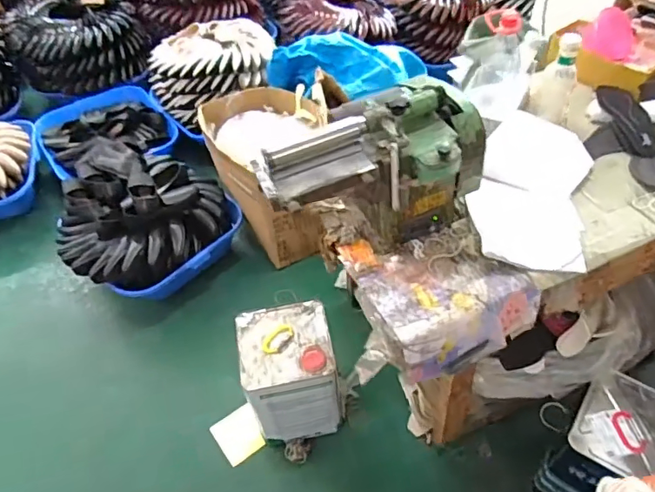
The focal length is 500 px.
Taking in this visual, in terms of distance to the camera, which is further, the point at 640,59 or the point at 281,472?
the point at 281,472

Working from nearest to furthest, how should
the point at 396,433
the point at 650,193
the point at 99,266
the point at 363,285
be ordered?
1. the point at 363,285
2. the point at 650,193
3. the point at 396,433
4. the point at 99,266

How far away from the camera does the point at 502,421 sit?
54.54 inches

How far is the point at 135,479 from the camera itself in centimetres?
162.4

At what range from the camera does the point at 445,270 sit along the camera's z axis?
928 mm

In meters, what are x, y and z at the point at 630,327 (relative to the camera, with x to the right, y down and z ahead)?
(0.678, 0.185, 1.089)

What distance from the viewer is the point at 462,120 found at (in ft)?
2.843

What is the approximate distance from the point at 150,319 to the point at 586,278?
1471mm

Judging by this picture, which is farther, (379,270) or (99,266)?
(99,266)

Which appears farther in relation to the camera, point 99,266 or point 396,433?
point 99,266

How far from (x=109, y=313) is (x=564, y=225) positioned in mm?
1550

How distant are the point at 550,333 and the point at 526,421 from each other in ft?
1.443

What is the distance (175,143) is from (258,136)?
48.0 cm

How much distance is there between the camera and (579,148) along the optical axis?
1085 millimetres

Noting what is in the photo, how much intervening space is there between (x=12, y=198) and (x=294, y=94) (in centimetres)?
118.0

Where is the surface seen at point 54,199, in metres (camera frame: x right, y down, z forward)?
(-1.133, -0.185, 2.118)

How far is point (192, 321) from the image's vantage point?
1.850 m

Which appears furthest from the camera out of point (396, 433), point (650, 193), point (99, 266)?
point (99, 266)

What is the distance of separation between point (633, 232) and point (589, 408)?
16.54 inches

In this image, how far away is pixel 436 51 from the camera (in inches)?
90.74

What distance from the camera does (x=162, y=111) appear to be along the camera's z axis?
218.3 cm

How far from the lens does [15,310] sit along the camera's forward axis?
1.822 m

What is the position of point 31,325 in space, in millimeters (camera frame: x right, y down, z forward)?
(-1054, 287, 1798)
